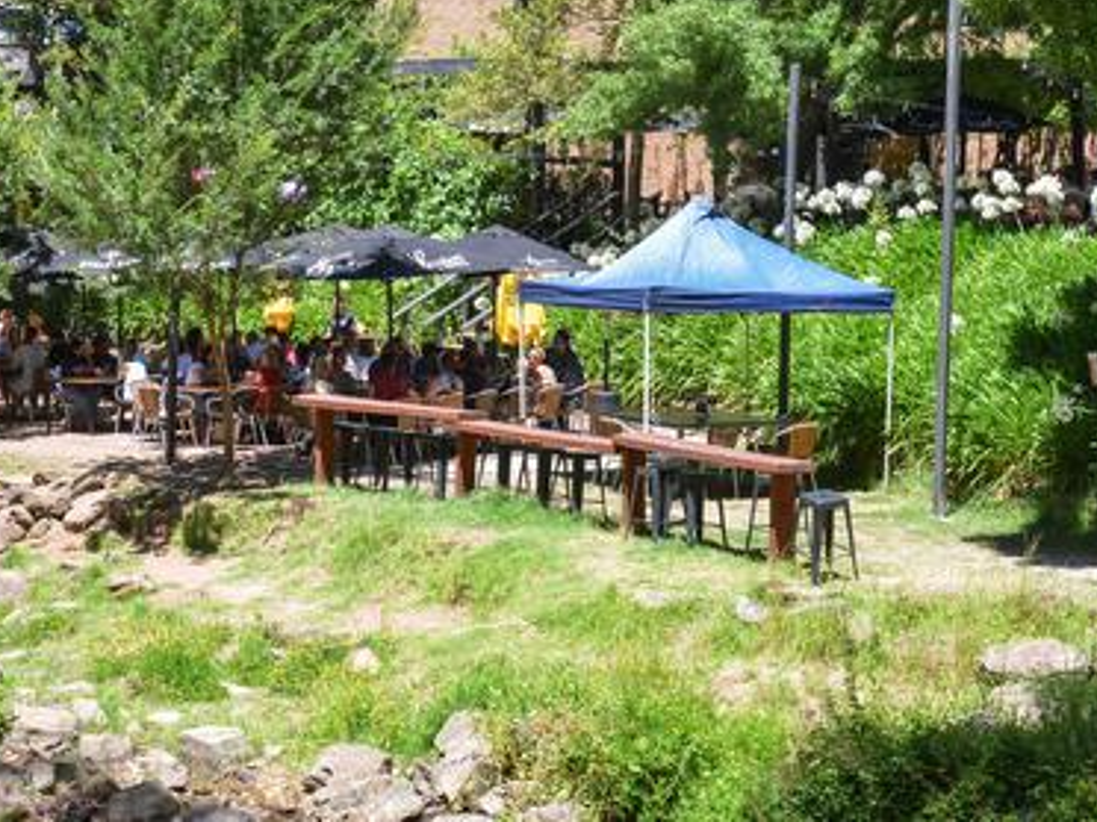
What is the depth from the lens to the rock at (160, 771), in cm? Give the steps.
Edge pixels: (130, 764), (189, 777)
Actual size across the view ≈ 37.8 cm
Apparent size = √((189 - 130)² + (777 - 764)²) = 60 px
Focal length ≈ 2180 px
Depth = focal length · actual size / apparent size = 2180 · 37.8 / 60 = 1373.4 cm
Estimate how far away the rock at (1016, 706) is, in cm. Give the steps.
Edge pixels: (987, 710), (1046, 710)
Actual size across the view ≈ 30.0 cm
Apparent size = 1046 - 987 = 59 px
Depth = focal length · actual size / apparent size = 2180 · 30.0 / 59 = 1108.5 cm
